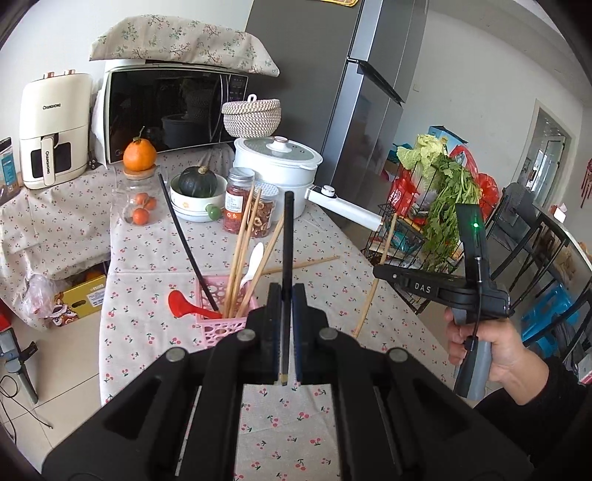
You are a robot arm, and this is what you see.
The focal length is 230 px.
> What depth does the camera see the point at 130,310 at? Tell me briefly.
About 29.5 centimeters from the camera.
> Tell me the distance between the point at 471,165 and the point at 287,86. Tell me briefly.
67.9 centimeters or so.
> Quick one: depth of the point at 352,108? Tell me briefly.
Maybe 63.3 centimeters.
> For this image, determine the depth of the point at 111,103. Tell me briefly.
34.8 centimeters.
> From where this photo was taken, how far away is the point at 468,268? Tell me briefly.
Approximately 16.1 centimeters.
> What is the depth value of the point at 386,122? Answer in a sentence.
It's 98.8 centimeters away.
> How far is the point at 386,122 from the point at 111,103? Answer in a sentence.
I get 115.4 centimeters.
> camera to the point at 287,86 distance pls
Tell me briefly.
73.4 centimeters from the camera.
